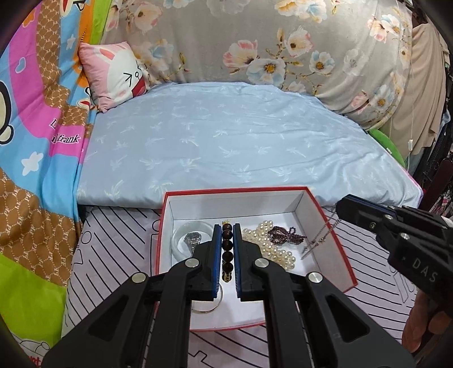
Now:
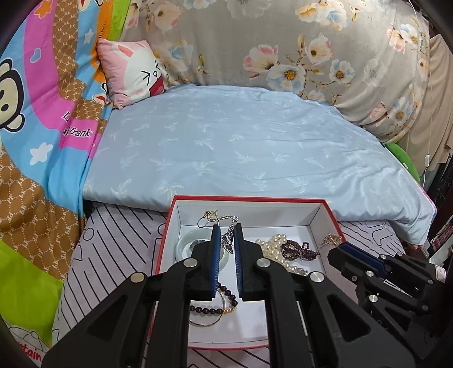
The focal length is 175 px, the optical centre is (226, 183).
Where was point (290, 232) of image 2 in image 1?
[276, 219]
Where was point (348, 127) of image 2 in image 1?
[329, 116]
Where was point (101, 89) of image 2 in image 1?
[85, 93]
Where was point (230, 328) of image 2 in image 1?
[227, 312]
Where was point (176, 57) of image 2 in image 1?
[157, 57]
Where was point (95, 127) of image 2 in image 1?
[82, 133]
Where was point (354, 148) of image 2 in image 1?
[336, 136]
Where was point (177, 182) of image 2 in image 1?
[166, 179]
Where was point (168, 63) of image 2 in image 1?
[149, 63]
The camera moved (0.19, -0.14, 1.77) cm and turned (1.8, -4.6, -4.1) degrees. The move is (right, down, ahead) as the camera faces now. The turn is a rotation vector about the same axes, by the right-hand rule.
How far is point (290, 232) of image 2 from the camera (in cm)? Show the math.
In image 1: (276, 219)
Lens distortion: too large to triangulate
Depth by eye ≈ 26.8 cm
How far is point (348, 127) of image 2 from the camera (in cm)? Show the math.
In image 1: (329, 116)
Lens distortion: too large to triangulate
Depth by eye ≈ 73.9 cm
